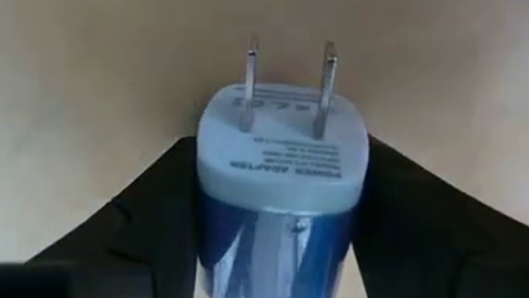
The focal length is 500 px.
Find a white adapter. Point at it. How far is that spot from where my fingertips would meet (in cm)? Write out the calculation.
Where the fingertips would meet: pixel (283, 167), depth ≈ 10.9 cm
White adapter: pixel (282, 140), depth ≈ 8.3 cm
Forward = object depth - fingertip depth = 8.3 - 10.9 = -2.6 cm
Right of the fingertips ≈ -0.3 cm
Down from the fingertips ≈ -0.9 cm
Total distance = √(forward² + right² + down²) = √((-2.6)² + (-0.3)² + (-0.9)²) = 2.8 cm
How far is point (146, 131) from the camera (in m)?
0.112
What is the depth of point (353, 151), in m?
0.084
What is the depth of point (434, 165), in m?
0.116
